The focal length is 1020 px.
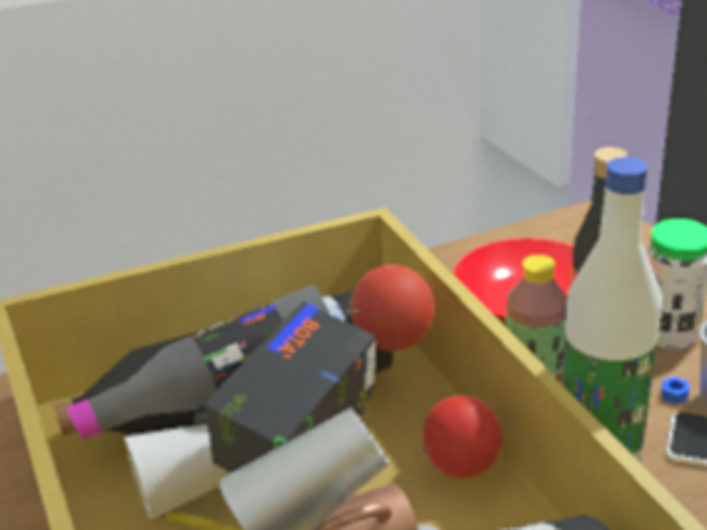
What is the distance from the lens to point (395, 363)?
1.063m

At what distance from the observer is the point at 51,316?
1008mm

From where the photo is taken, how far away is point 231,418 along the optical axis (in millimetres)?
770

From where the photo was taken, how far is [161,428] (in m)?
0.945

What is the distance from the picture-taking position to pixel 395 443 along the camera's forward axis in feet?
3.126
